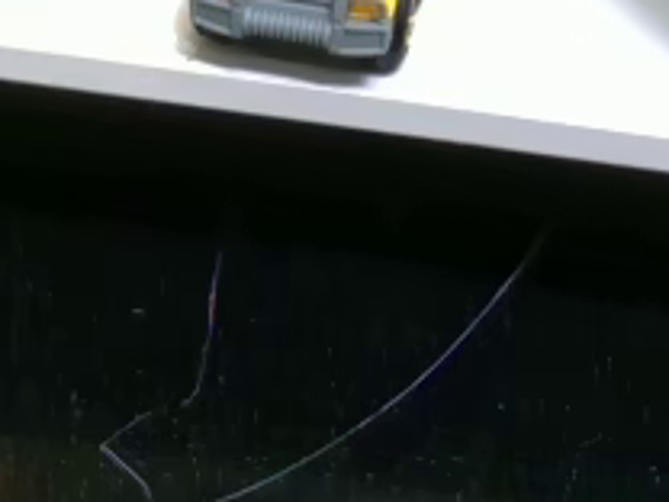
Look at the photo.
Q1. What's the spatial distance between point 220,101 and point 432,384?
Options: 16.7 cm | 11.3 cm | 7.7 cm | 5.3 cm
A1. 11.3 cm

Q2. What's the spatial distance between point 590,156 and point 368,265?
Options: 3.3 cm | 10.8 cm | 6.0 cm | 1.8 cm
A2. 10.8 cm

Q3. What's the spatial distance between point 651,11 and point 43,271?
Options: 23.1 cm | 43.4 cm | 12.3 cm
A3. 23.1 cm

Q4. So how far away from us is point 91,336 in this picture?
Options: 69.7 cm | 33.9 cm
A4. 33.9 cm

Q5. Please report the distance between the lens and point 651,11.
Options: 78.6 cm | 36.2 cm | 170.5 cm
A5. 36.2 cm

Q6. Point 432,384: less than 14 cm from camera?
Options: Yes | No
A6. No

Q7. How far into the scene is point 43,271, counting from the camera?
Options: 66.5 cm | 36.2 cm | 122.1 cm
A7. 36.2 cm

